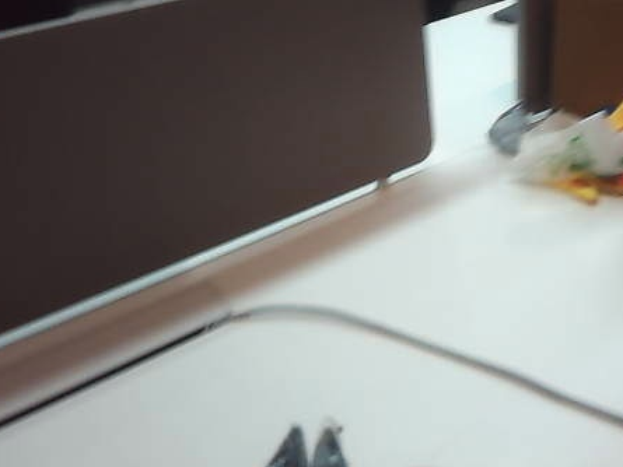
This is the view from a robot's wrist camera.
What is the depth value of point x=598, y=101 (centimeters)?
96.4 cm.
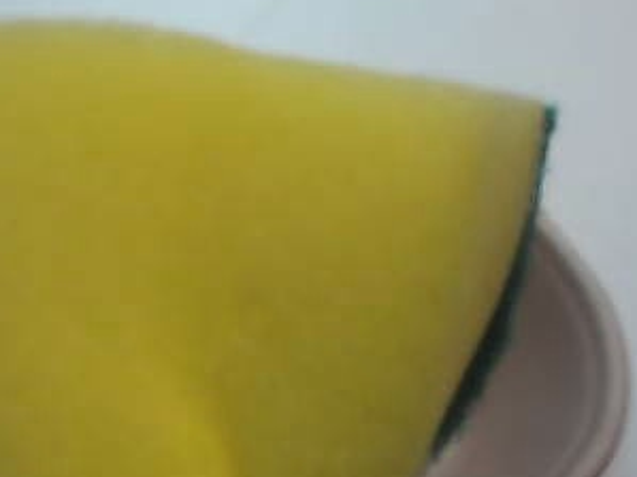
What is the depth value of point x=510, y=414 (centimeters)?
24.2 cm.
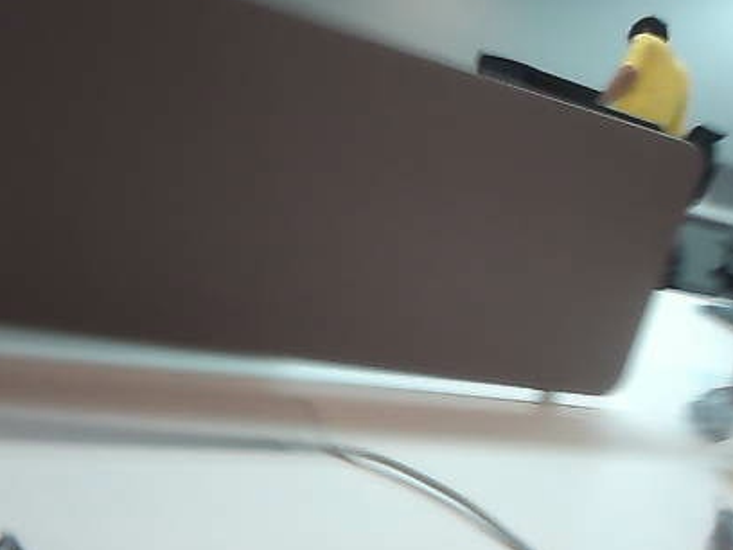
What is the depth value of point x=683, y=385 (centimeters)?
119.0 cm.
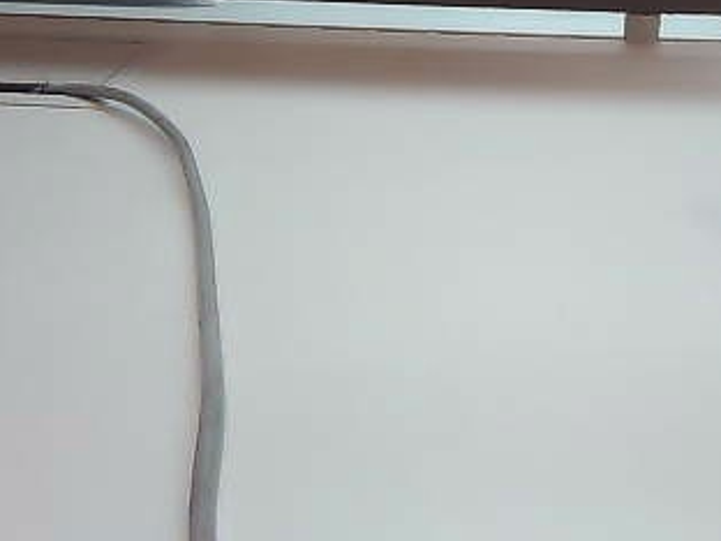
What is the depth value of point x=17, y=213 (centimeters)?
51.5 cm.
